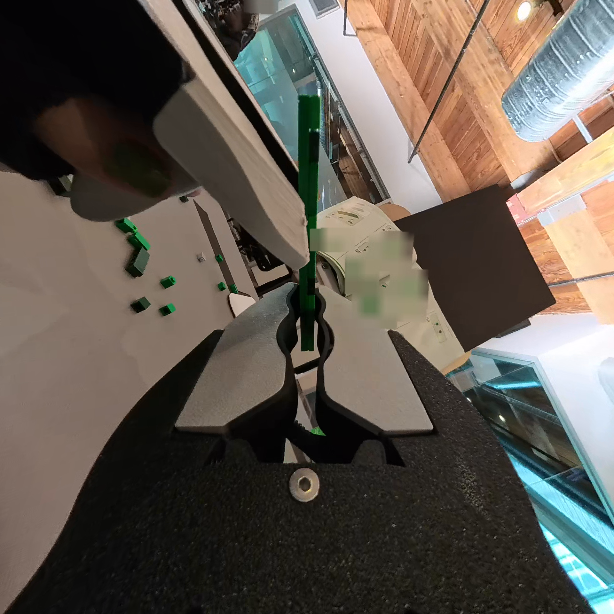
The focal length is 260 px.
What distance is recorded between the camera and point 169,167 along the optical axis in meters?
0.069

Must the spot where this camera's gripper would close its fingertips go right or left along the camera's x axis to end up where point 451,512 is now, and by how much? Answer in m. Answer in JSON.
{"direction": "right", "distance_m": 0.026}

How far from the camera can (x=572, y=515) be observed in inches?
131.11

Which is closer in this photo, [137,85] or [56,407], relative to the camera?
[137,85]

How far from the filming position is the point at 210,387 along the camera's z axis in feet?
0.239

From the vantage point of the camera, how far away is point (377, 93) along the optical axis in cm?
402.5

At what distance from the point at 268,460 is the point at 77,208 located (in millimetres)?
299

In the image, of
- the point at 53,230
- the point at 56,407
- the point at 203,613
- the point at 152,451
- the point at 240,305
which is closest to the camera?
the point at 203,613

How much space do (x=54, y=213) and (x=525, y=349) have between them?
11.416ft

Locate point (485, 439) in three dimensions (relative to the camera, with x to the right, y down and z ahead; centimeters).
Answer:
(4.3, 3.1, 6.1)

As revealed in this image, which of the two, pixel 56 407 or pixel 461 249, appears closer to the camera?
pixel 56 407

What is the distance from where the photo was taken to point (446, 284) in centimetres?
50.1

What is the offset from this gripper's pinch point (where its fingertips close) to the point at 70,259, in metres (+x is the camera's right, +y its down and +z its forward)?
(-0.150, -0.021, 0.021)

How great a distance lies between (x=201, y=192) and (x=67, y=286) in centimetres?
45.5

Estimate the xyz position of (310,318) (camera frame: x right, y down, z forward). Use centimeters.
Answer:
(0.2, 0.5, 11.8)

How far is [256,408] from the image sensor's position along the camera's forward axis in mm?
67

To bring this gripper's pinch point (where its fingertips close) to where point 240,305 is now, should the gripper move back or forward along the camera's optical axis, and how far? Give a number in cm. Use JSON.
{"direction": "forward", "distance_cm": 30.8}

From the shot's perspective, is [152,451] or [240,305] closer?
[152,451]

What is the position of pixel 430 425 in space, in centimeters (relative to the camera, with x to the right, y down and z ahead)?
(3.1, 2.9, 6.4)

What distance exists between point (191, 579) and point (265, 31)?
21.177 ft

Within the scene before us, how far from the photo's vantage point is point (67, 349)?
5.44 inches

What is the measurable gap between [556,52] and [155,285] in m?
2.433

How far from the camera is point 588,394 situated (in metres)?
2.319

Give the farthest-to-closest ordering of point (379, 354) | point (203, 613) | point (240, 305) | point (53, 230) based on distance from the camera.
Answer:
1. point (240, 305)
2. point (53, 230)
3. point (379, 354)
4. point (203, 613)

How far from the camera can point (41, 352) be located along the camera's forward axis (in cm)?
12.6

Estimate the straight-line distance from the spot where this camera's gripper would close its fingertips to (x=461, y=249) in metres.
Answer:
0.501

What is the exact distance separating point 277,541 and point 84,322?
6.83 inches
